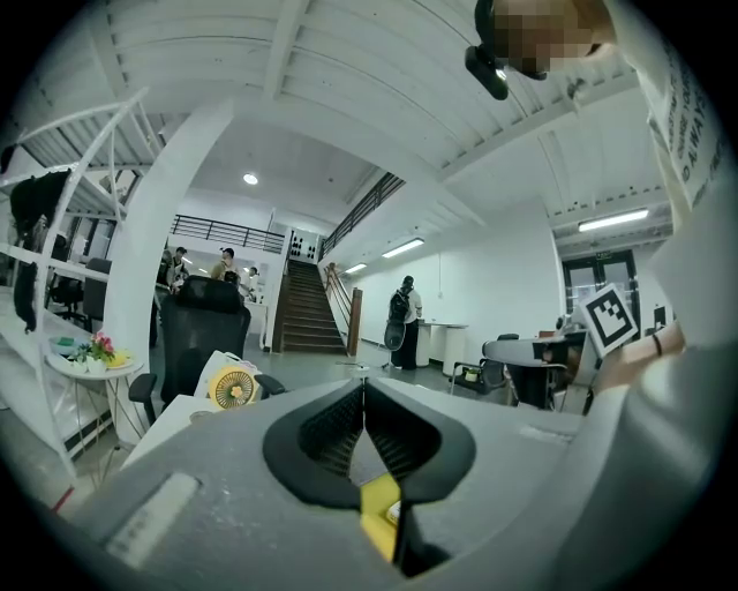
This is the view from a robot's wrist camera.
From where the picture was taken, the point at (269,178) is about 5.226 m away.
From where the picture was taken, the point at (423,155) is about 1.677 m away.
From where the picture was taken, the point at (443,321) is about 3.005 m away.
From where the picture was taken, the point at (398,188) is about 2.826 m away.
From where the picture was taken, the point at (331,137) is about 1.338 m away.
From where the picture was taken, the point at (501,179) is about 1.722 m away.
